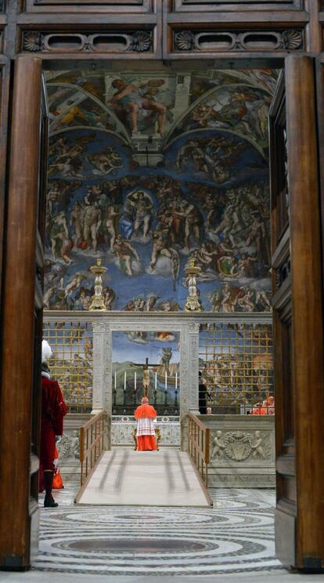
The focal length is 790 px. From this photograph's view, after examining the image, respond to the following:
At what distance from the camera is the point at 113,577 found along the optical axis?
457 centimetres

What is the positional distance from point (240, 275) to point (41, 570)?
66.5 feet

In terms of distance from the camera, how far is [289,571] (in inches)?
191

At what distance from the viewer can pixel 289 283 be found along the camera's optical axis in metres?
5.39

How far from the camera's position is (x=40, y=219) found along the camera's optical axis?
19.5ft

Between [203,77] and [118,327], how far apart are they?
9.03 m

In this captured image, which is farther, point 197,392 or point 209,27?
point 197,392

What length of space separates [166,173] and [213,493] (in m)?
13.6

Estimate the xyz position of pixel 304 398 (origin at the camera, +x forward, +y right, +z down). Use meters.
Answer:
(4.96, 0.90, 0.67)

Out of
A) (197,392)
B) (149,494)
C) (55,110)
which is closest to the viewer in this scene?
(149,494)

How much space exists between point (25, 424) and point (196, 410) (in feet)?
37.0

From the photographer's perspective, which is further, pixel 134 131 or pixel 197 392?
pixel 134 131

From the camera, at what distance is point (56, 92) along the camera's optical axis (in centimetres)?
2244

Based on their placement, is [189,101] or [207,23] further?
[189,101]

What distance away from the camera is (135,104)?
2358cm

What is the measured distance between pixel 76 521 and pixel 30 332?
3931 millimetres

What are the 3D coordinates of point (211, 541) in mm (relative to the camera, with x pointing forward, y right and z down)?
(6586, 415, 2090)

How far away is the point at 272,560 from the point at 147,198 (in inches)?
810

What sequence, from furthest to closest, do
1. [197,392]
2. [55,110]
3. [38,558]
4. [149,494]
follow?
[55,110], [197,392], [149,494], [38,558]

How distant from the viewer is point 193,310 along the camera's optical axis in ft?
54.6

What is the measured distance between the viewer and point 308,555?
15.6 feet

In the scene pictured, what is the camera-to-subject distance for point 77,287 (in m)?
24.7

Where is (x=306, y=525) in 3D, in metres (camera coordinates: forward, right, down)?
(4.81, 0.88, 1.43)
